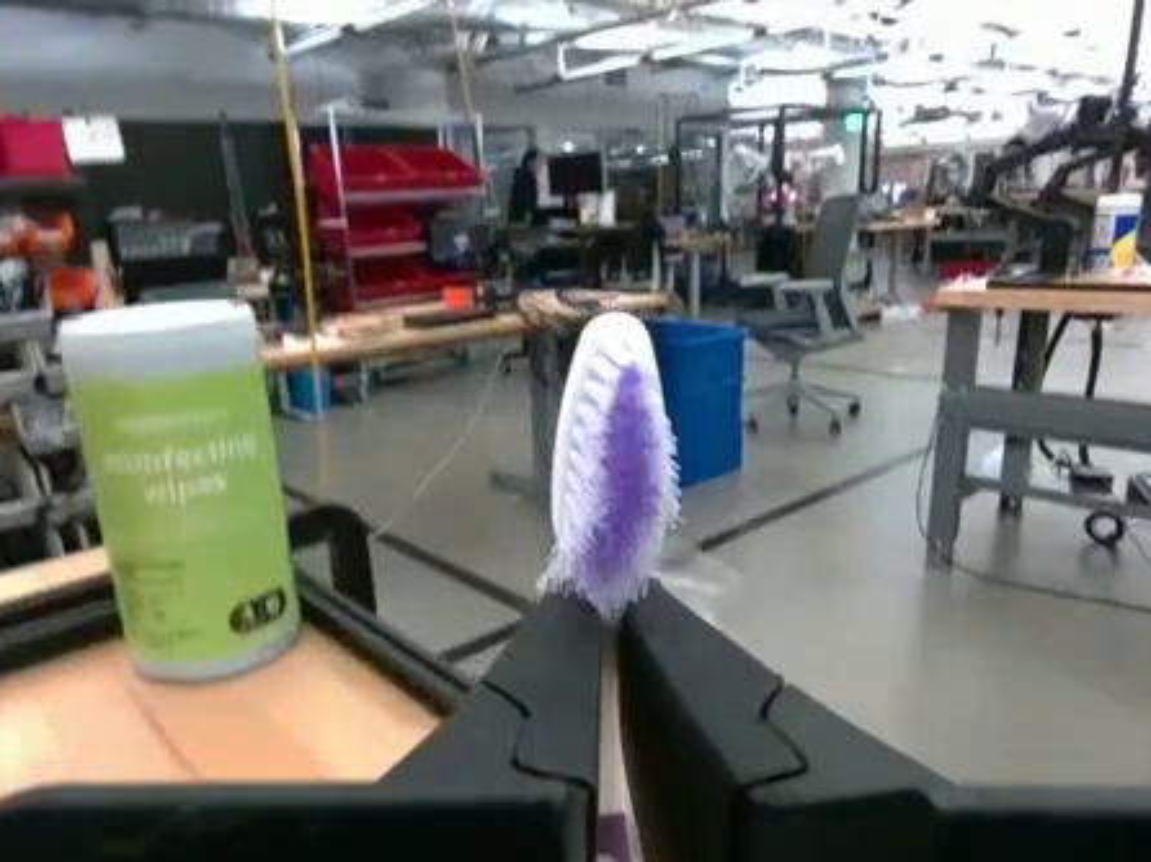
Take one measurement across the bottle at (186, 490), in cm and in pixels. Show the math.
True size ≈ 10.0 cm
Edges: (96, 505), (277, 476)
Size in the image = √((277 − 96)² + (505 − 476)²) = 183 px
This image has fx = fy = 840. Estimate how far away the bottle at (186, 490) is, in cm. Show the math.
Depth = focal length × true size ÷ size in the image = 840 × 10.0 ÷ 183 = 45.9 cm
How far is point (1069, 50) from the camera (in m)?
5.019
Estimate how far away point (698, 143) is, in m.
5.509
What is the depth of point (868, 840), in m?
0.042
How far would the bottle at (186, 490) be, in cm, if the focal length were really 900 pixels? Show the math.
Depth = focal length × true size ÷ size in the image = 900 × 10.0 ÷ 183 = 49.2 cm
